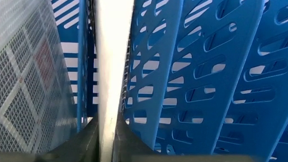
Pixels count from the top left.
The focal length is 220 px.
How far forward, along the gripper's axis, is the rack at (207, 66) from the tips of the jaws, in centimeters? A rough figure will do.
5 centimeters or so.
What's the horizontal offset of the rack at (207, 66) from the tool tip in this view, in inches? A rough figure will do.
3 inches right or so.
